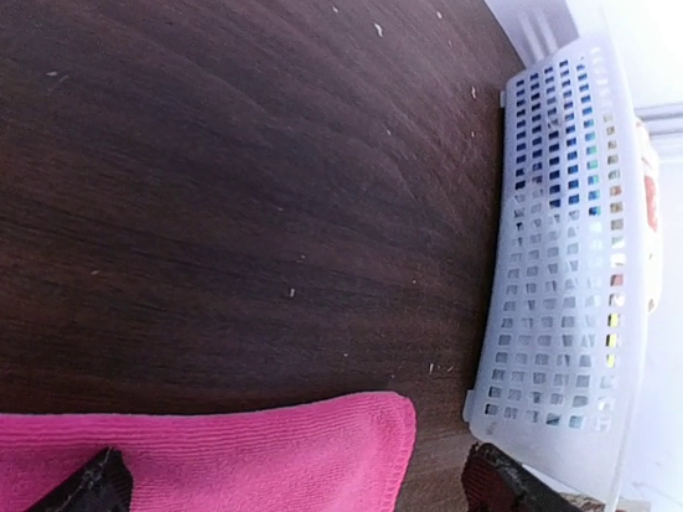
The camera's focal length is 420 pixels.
**Question:** If this image were projected onto a see-through screen, is the white basket at (552, 397) on the left or right for viewers behind the screen?
**Answer:** left

**Question:** Which way, left or right, should the white basket at (552, 397) be pushed, as seen from the camera, to bring it to the middle of the picture?
**Answer:** left

